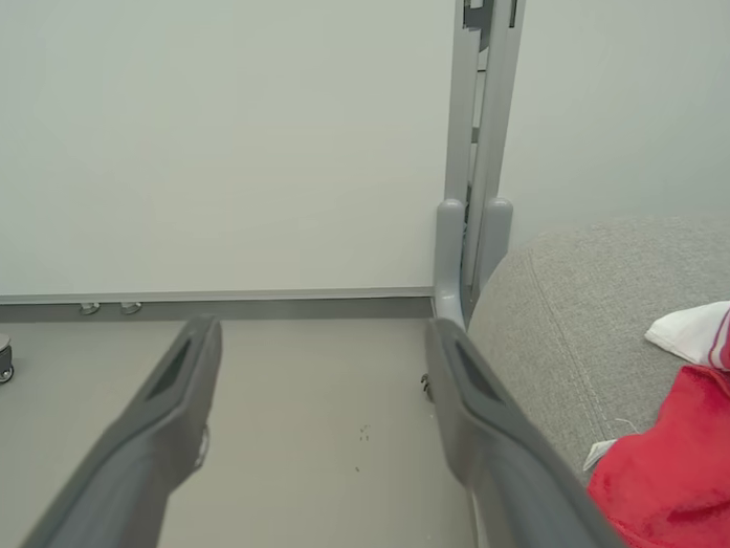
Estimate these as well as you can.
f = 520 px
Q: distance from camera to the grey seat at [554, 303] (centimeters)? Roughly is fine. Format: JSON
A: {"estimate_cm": 42}
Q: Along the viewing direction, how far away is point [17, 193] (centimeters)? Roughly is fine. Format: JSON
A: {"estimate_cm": 77}
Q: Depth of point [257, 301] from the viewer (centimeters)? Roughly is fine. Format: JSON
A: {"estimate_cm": 98}
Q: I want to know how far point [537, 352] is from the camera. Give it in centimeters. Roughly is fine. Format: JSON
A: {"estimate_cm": 40}
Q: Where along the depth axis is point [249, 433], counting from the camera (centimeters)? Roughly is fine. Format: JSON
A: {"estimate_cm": 72}
